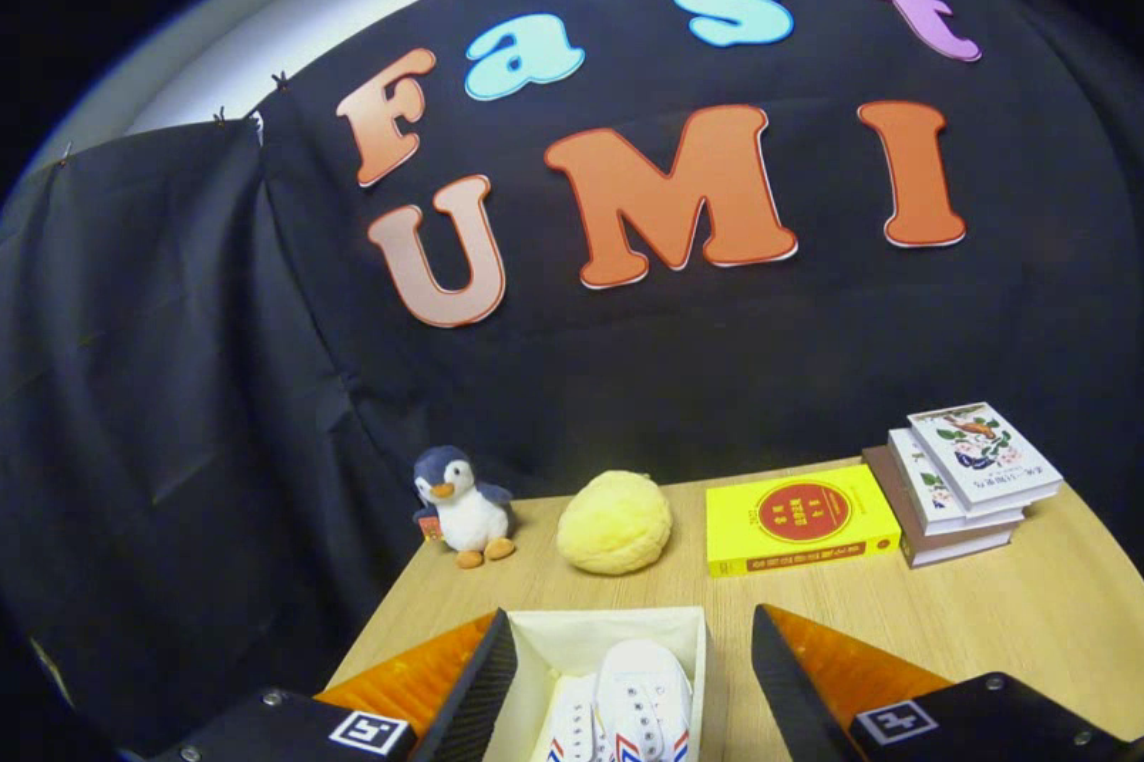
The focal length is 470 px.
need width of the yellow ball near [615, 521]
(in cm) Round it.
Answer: 15
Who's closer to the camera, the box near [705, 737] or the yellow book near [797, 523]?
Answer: box
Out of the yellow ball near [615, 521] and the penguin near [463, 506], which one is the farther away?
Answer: penguin
